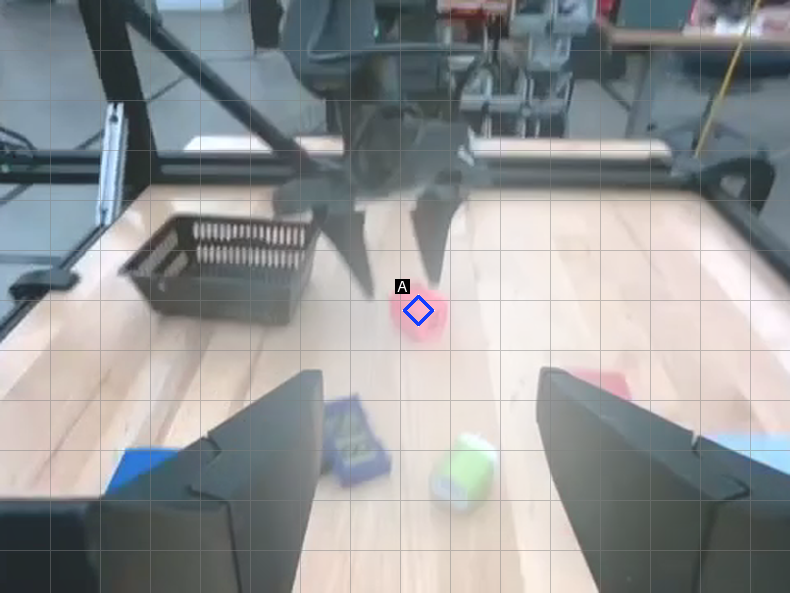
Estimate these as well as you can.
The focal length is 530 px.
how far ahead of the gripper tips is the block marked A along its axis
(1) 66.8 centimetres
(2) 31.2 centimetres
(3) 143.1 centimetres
2
